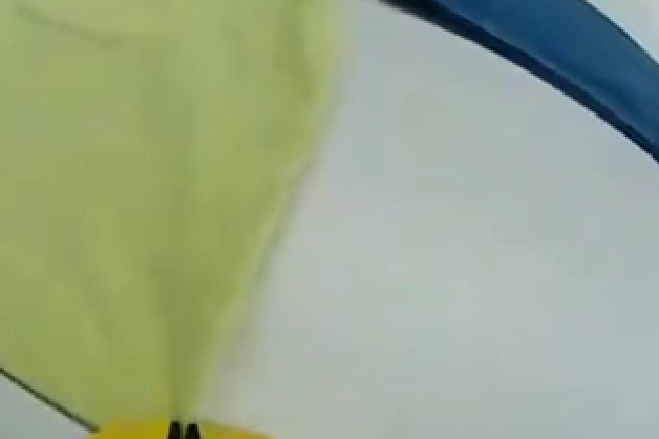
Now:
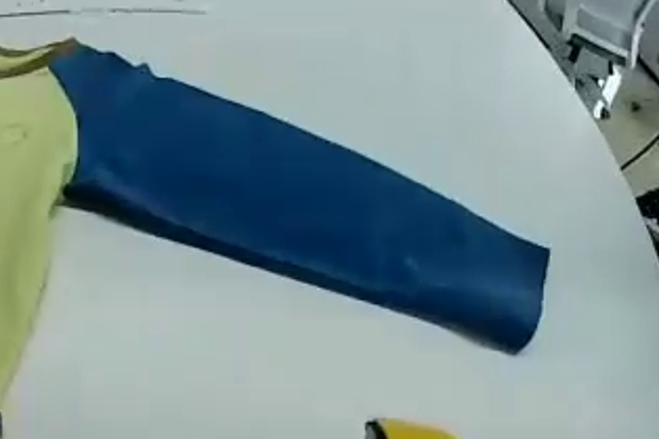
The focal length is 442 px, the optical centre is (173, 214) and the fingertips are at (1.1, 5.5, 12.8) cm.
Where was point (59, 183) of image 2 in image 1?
out of view
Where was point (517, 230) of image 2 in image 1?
out of view
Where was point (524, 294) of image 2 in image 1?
out of view
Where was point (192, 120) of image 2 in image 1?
out of view
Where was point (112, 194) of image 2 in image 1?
out of view
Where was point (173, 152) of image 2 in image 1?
out of view
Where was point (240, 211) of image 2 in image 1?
[525, 28]
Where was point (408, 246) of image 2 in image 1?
out of view
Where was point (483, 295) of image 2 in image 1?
out of view
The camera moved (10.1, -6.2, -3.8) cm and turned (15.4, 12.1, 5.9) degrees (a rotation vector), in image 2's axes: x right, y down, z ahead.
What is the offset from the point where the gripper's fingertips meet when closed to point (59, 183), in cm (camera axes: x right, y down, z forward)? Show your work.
Match in image 1: out of view, so can't triangulate
Estimated depth ≈ 27.8 cm
Right of the camera = (x − centre x) × depth ÷ focal length = (59 − 173) × 27.8 ÷ 442 = -7.2 cm
Down from the camera = (y − centre y) × depth ÷ focal length = (183 − 214) × 27.8 ÷ 442 = -1.9 cm
From the fingertips = (right, down, depth) − fingertips = (-7.2, -1.9, 27.8) − (1.1, 5.5, 12.8) = (-8.3, -7.4, 15.0) cm
If I closed now, would that point be between the fingertips? no
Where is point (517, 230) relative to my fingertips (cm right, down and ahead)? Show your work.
Match in image 1: out of view, so can't triangulate
Estimated depth ≈ 22.9 cm
Right of the camera ≈ 22.9 cm
Down from the camera ≈ 1.0 cm
From the fingertips = (right, down, depth) − fingertips = (22.9, 1.0, 22.9) − (1.1, 5.5, 12.8) = (21.8, -4.5, 10.1) cm
If I closed now, would that point be between the fingertips? no
